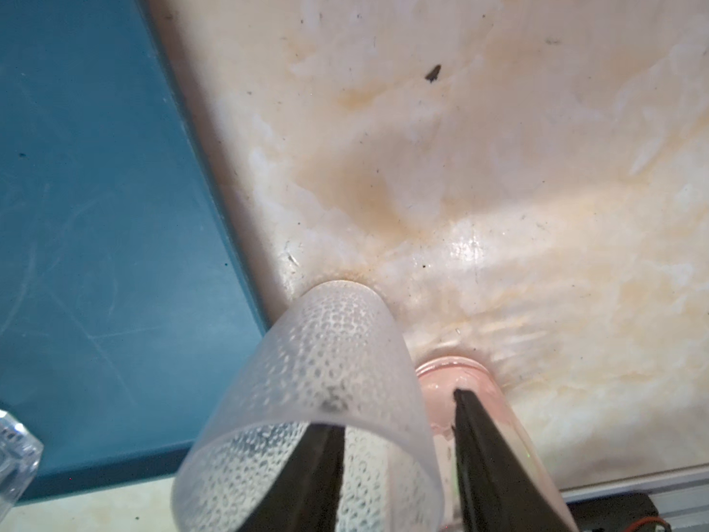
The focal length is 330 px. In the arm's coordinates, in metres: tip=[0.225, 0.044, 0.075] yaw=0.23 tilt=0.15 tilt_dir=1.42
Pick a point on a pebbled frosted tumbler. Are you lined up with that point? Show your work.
Pebbled frosted tumbler: pixel (330, 391)
Going straight down, the gripper lands at: (390, 302)
Gap right in the picture ≈ -0.018 m
Gap up in the picture ≈ 0.015 m (as if seen from straight overhead; perspective puts the point's pixel below the landing spot)
Picture right, in the arm's axes = (cos(yaw), sin(yaw)) = (cos(0.23), sin(0.23)) = (0.974, 0.228)
Picture up, in the arm's axes = (-sin(yaw), cos(yaw)) = (-0.228, 0.974)
Move = gap right × picture right + gap up × picture up = -0.018 × (0.974, 0.228) + 0.015 × (-0.228, 0.974) = (-0.021, 0.011) m
Goal = tip + move = (0.225, 0.044) + (-0.021, 0.011) = (0.204, 0.055) m
Length of the move = √((-0.021)² + 0.011²) = 0.024 m
Lined up (within 0.02 m)? 0.024 ≥ 0.02, so no
